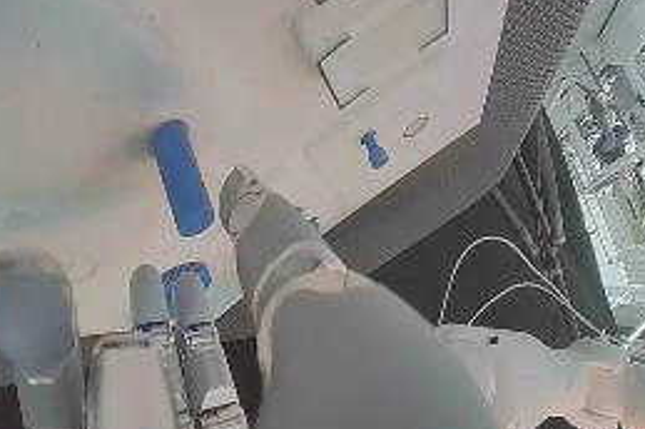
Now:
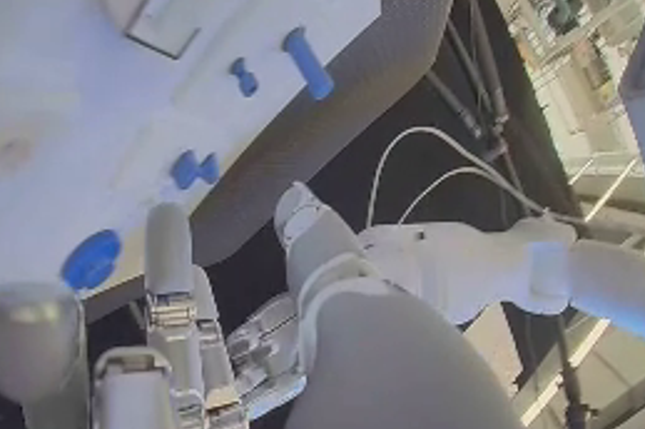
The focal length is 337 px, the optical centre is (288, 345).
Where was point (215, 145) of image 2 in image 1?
[320, 210]
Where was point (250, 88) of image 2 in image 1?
[378, 161]
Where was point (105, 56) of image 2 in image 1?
[276, 80]
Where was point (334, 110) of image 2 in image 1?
[414, 207]
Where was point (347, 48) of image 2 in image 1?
[445, 148]
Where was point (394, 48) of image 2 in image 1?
[477, 157]
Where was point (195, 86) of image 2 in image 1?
[326, 144]
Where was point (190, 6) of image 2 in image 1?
[369, 62]
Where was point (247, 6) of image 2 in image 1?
[394, 83]
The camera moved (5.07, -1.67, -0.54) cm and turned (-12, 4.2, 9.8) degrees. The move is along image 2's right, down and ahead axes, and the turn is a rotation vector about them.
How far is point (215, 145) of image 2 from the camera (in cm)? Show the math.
In image 1: (320, 210)
Lens distortion: too large to triangulate
Depth: about 28.3 cm
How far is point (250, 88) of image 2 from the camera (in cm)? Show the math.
In image 1: (378, 161)
Lens distortion: too large to triangulate
Depth: about 19.8 cm
